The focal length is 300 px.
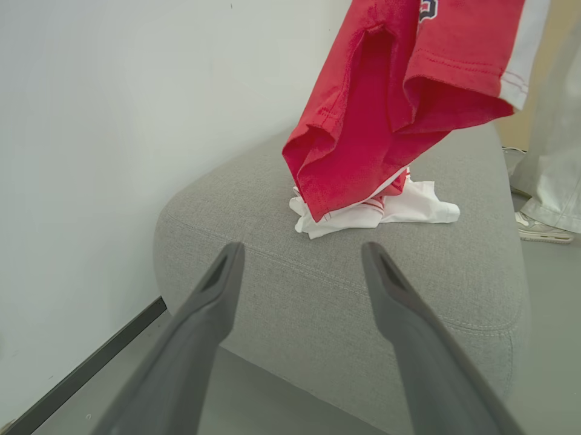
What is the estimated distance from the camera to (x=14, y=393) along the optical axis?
45.0 centimetres

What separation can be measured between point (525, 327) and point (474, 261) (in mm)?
85

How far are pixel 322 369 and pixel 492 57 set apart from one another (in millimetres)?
377

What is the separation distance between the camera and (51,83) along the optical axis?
366mm

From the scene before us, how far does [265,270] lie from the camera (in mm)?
377

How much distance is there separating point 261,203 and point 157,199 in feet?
0.852

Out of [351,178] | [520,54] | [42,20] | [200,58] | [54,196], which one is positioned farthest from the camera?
[200,58]

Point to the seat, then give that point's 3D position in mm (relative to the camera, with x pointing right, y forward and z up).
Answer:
(346, 290), at (64, 336, -83)

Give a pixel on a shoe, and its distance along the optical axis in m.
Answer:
(546, 229), 0.871 m

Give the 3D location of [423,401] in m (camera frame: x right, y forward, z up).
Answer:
(0.029, 0.063, -0.041)

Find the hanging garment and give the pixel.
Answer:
[388,103]

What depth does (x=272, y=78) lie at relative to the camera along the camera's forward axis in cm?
75.2

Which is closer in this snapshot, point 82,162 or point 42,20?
point 42,20

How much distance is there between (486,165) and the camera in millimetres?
555

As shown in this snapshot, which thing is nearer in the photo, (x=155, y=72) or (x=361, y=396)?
(x=361, y=396)

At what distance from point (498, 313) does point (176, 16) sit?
617 millimetres

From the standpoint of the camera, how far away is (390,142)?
0.248 m

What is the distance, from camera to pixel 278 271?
0.370 metres

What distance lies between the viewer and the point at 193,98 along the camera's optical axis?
56.5 centimetres

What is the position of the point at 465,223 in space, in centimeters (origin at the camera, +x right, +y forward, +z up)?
(23.4, 37.9, -0.9)
